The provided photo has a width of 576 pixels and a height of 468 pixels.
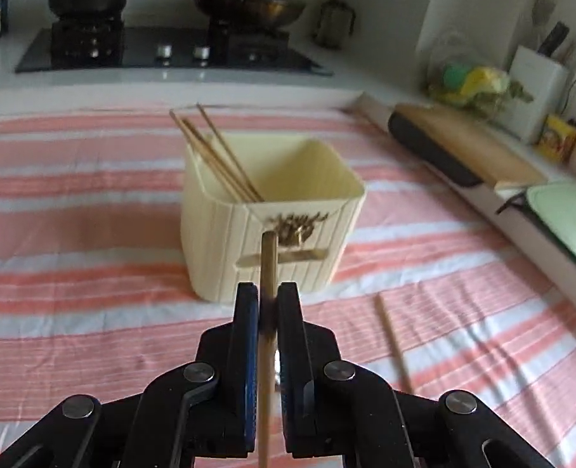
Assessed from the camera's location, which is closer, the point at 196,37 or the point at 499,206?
the point at 499,206

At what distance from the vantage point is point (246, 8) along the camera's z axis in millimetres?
811

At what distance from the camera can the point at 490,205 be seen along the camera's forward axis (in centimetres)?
61.5

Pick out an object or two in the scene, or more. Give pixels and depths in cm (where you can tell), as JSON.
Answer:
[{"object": "tabletop", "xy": [26, 283], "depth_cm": 33.0}, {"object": "chopstick", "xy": [265, 384]}, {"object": "cream ribbed holder", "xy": [220, 242], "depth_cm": 33.5}]

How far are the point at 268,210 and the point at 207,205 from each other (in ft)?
0.17

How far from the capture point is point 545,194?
2.062 feet

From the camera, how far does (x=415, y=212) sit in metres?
0.60

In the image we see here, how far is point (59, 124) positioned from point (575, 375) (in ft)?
2.87

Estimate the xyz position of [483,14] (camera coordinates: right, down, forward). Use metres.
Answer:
(0.580, -0.615, 0.902)

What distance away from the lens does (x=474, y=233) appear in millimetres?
598

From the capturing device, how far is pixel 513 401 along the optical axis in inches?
13.84

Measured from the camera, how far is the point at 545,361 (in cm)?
40.3

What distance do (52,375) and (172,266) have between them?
0.17 m

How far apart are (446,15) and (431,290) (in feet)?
2.86

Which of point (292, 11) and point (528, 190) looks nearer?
point (528, 190)

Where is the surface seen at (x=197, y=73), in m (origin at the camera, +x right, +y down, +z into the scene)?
(-0.184, -0.327, 0.740)

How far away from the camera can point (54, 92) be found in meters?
0.58

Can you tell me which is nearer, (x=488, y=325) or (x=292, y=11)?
(x=488, y=325)
